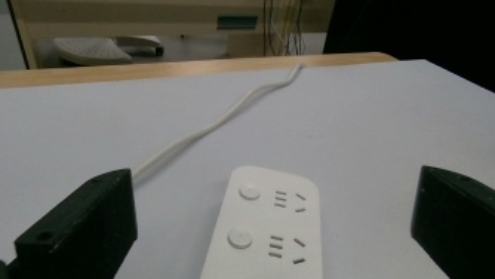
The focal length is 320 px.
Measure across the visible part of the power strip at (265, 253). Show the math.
Actual span ≈ 6.7 cm
Opposite edges: (208, 253), (320, 253)
Span in pixels = 320 - 208 = 112 px
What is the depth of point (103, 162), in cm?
27.6
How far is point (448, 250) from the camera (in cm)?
8.4
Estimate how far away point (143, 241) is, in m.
0.219
